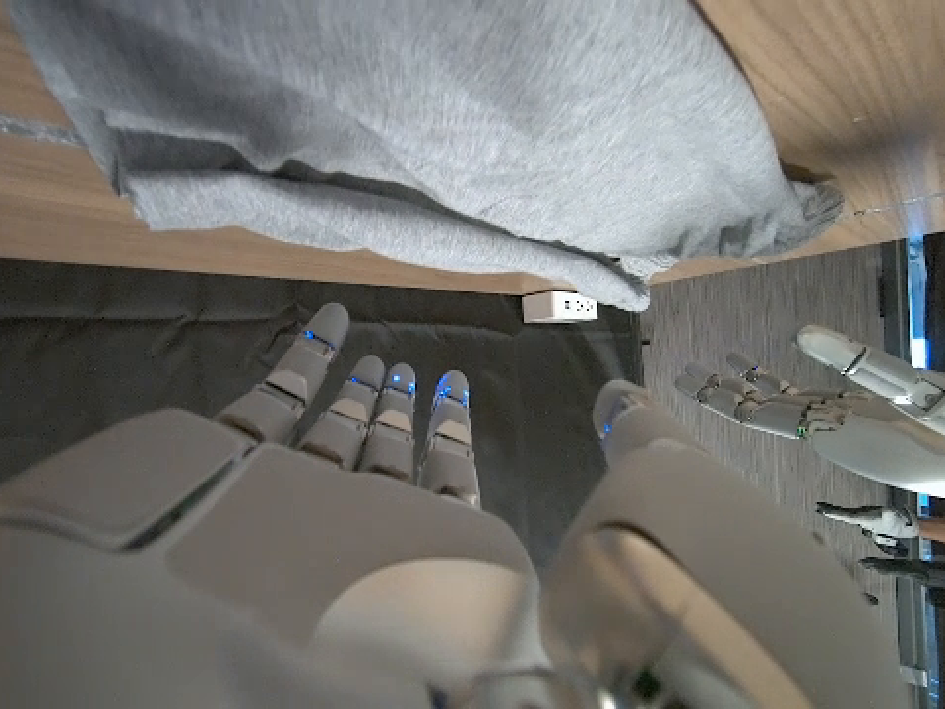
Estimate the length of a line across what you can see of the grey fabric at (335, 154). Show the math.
Actual size ≈ 33.5 cm
Edge pixels: (93, 154), (774, 154)
Apparent size = 774 − 93 = 681 px
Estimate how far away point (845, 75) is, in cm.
19.4
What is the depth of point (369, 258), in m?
0.47
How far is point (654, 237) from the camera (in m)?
0.35
